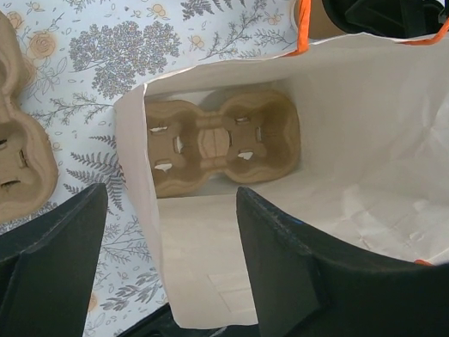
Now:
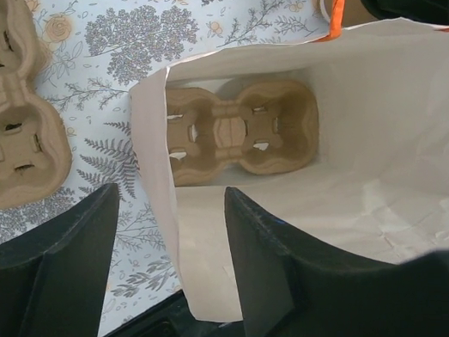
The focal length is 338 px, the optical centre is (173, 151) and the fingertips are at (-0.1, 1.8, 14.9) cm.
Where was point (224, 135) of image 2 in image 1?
[208, 146]
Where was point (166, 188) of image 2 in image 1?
[149, 200]
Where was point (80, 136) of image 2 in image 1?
[66, 150]
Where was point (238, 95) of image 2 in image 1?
[220, 107]
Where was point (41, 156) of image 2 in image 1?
[27, 172]
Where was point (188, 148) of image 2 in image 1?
[173, 159]
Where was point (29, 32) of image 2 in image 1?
[13, 49]
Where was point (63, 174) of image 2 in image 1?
[49, 189]
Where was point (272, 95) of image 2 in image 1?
[254, 106]
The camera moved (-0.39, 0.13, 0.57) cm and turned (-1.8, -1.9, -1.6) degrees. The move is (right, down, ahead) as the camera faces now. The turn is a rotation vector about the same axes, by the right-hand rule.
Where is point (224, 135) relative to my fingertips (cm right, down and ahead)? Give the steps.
In image 1: (208, 146)
Lens distortion: small
Without the rotation = (208, 146) rotated by (1.8, 1.9, 1.6) degrees = (220, 136)
Disparity in x = 220 − 224 = -4 px, too small to triangulate
Estimated depth ≈ 38.3 cm
Right of the camera = (x − centre x) × depth / focal length = (224 − 173) × 38.3 / 338 = 5.8 cm
Down from the camera = (y − centre y) × depth / focal length = (135 − 151) × 38.3 / 338 = -1.8 cm
Offset = (right, down, depth) − fingertips = (5.8, -1.8, 38.3) − (-0.1, 1.8, 14.9) = (5.9, -3.6, 23.4) cm
Would closing now pinch that exact spot? no
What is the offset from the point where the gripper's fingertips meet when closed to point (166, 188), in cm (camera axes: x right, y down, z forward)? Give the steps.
In image 1: (149, 200)
Lens distortion: small
Without the rotation = (149, 200) rotated by (1.8, 1.9, 1.6) degrees = (159, 189)
Disparity in x = 159 − 166 = -7 px, too small to triangulate
Estimated depth ≈ 16.4 cm
Right of the camera = (x − centre x) × depth / focal length = (166 − 173) × 16.4 / 338 = -0.3 cm
Down from the camera = (y − centre y) × depth / focal length = (188 − 151) × 16.4 / 338 = 1.8 cm
Offset = (right, down, depth) − fingertips = (-0.3, 1.8, 16.4) − (-0.1, 1.8, 14.9) = (-0.2, 0.0, 1.5) cm
Would closing now pinch that exact spot? maybe
